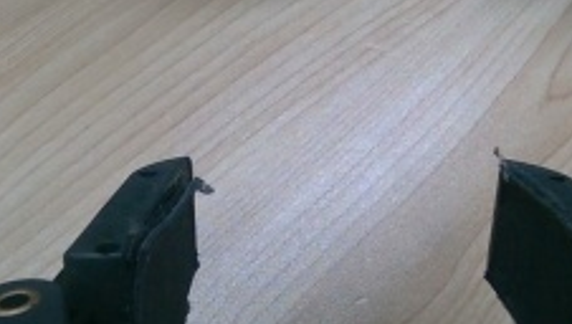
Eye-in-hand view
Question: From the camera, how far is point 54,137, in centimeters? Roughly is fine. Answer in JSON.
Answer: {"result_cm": 16}

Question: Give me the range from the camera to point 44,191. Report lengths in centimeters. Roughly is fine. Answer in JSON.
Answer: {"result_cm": 15}

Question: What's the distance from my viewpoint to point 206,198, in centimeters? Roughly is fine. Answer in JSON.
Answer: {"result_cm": 15}

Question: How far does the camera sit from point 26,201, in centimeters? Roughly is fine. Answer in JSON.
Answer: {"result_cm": 15}

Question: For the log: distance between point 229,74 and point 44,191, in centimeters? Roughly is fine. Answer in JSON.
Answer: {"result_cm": 6}

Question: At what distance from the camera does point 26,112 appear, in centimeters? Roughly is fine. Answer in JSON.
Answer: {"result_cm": 17}

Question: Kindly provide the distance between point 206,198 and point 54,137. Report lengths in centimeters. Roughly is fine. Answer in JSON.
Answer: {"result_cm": 5}

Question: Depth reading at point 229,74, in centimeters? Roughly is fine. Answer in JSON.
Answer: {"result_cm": 17}

